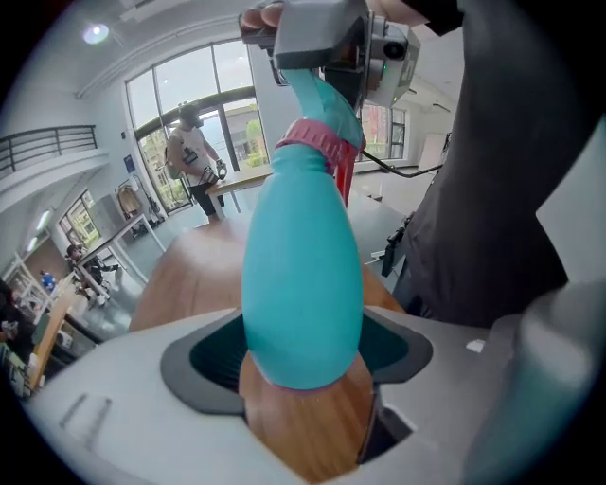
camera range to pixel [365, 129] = 3.8 metres.
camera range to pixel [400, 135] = 3.9 metres.
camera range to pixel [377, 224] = 1.9 metres.
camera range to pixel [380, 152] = 4.3 metres.
